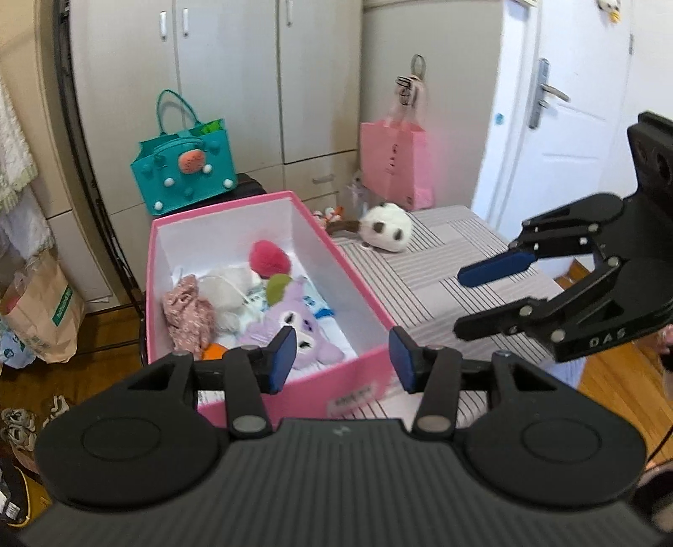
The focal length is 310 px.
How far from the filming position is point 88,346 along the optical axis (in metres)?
0.985

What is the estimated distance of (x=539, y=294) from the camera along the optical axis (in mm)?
449

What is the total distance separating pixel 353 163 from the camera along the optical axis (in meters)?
1.368

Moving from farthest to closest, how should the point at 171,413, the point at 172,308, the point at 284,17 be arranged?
the point at 284,17 > the point at 172,308 > the point at 171,413

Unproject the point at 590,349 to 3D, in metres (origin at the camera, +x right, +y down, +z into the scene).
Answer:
(0.123, 0.044, 0.113)

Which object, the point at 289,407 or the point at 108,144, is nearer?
the point at 289,407

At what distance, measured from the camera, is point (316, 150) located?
1.231 m

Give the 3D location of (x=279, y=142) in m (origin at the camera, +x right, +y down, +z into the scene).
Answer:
(-0.229, -0.446, 1.128)

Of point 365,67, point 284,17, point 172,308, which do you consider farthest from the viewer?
point 365,67

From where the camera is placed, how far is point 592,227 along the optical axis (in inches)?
6.27

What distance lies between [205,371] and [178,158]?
856 millimetres

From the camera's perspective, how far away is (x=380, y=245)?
0.501m

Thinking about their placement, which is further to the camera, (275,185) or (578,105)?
(275,185)

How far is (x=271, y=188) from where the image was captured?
4.018 ft

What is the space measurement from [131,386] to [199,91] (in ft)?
3.482

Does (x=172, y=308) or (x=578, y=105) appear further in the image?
(x=578, y=105)

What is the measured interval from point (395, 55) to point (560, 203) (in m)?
0.863

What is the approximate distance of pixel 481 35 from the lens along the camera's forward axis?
0.600 m

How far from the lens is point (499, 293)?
1.479ft

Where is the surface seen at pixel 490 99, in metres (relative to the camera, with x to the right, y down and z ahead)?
(0.388, -0.414, 0.668)

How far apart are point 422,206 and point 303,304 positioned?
0.739 metres

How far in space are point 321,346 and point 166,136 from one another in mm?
856

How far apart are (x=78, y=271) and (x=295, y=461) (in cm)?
147.2
